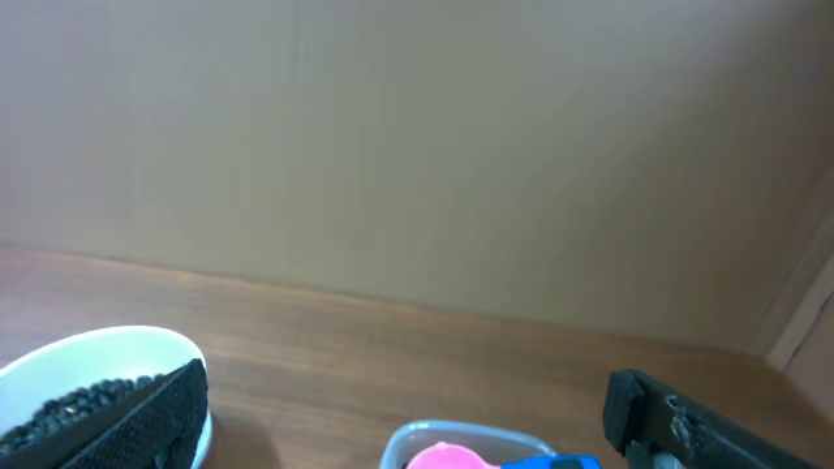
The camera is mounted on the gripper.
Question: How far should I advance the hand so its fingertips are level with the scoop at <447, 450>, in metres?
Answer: 0.190 metres.

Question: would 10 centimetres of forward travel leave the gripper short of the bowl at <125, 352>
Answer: Yes.

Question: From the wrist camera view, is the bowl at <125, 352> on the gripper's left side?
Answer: Yes.

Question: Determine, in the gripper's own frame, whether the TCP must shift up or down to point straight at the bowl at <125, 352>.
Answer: Down.

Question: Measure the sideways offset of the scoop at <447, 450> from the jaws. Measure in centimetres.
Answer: Right: 3.0 centimetres.

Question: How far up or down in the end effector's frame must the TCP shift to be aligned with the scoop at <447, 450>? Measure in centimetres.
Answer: Down: 26.1 centimetres.

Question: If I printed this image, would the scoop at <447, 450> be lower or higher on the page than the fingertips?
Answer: Lower.

